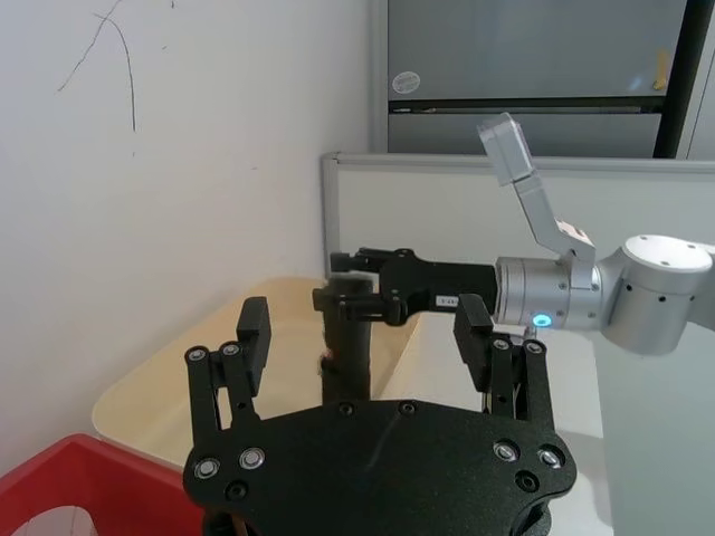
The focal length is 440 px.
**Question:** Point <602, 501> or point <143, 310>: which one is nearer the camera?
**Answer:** Point <602, 501>.

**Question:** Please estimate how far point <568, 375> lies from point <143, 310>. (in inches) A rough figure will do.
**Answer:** 21 in.

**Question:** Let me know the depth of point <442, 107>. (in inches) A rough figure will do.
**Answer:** 40 in.

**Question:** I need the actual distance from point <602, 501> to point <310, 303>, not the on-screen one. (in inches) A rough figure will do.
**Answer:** 17 in.

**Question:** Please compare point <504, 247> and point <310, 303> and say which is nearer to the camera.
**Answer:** Point <310, 303>.

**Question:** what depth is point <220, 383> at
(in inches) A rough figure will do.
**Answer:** 6 in.

